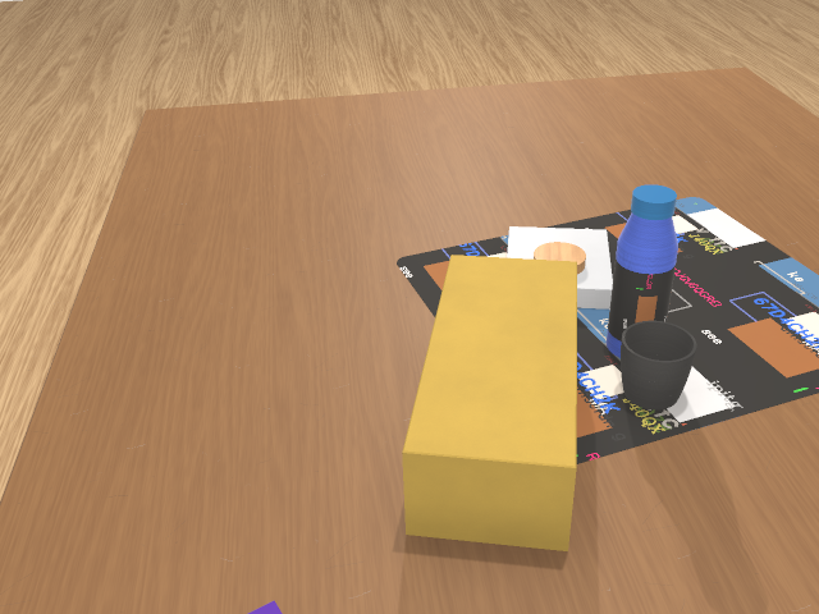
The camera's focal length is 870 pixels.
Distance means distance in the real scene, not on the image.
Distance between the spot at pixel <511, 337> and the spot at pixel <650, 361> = 97 millimetres
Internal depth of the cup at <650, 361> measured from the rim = 41 millimetres
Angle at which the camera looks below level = 33°
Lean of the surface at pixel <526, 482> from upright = 0°
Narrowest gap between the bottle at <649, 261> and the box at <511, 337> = 27 millimetres
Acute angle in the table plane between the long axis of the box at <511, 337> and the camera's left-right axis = 81°
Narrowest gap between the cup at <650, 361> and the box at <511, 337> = 32 millimetres
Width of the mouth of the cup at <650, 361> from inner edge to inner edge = 46 millimetres
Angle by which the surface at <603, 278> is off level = 0°
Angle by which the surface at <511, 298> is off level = 0°
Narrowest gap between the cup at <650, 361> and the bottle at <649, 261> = 12 millimetres
